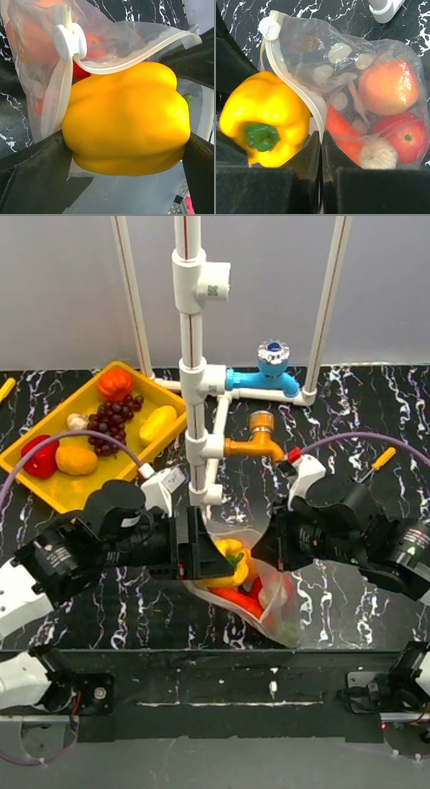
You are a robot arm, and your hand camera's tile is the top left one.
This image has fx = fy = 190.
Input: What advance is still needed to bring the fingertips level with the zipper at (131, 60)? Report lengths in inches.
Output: 0.7 in
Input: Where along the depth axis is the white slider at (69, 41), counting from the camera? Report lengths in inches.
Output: 3.8 in
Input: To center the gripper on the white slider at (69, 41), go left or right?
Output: left
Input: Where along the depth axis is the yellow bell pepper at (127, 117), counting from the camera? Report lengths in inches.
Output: 4.2 in
